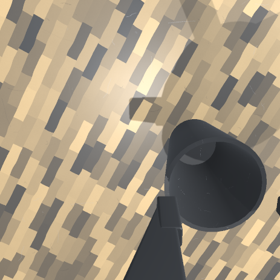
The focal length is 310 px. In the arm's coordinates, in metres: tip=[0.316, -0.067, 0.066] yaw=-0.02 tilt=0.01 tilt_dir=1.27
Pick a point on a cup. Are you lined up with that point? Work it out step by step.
Cup: pixel (213, 177)
Spot straight below the gripper: (190, 134)
Error right in the image ≈ 0.016 m
Error up in the image ≈ -0.030 m
Image right, in the arm's axes = (cos(yaw), sin(yaw)) = (cos(-0.02), sin(-0.02)) = (1.000, -0.020)
Image up, in the arm's axes = (-sin(yaw), cos(yaw)) = (0.020, 1.000)
Move = error right × image right + error up × image up = 0.016 × (1.000, -0.020) + (-0.030) × (0.020, 1.000) = (0.015, -0.030) m
New position = tip + move = (0.316, -0.067) + (0.015, -0.030) = (0.331, -0.097) m
Distance to move = √(0.015² + (-0.030)²) = 0.034 m
Lined up (within 0.02 m)? 0.034 ≥ 0.02, so no
